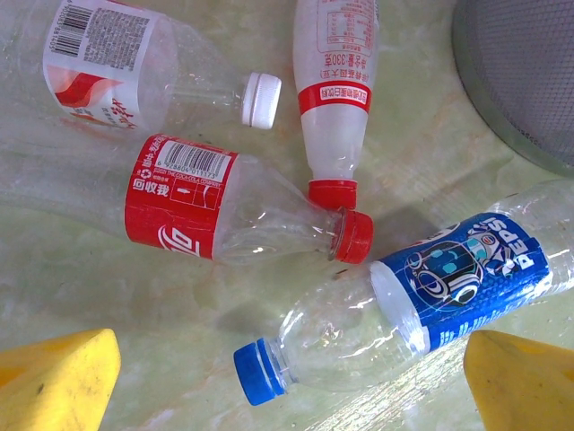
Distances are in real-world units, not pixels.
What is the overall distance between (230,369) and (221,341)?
1.8 centimetres

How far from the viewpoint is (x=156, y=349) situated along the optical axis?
0.212 m

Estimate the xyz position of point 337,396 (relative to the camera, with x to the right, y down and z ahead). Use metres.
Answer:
(0.031, 0.112, 0.217)

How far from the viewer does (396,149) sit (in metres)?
0.253

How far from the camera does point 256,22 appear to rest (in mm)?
259

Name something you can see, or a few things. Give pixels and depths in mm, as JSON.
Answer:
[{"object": "red-label bottle", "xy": [225, 211], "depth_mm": 173}, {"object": "red cap", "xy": [333, 194], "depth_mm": 214}, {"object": "blue-label bottle", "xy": [430, 287], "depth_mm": 178}]

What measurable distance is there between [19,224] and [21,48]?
4.06 inches

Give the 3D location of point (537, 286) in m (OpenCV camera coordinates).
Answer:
(0.134, 0.038, 0.187)

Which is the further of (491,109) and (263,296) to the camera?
(491,109)

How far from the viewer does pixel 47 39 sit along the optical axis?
0.178 m

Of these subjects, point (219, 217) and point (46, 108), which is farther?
point (46, 108)

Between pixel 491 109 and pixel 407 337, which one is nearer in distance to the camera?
pixel 407 337

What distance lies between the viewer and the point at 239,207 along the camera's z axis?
0.580 feet

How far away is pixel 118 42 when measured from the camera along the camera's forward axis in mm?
181

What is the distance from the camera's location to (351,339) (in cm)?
18.4

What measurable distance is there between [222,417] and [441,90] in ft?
0.892

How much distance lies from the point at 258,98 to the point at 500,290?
0.549 ft

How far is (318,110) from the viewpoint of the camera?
212mm
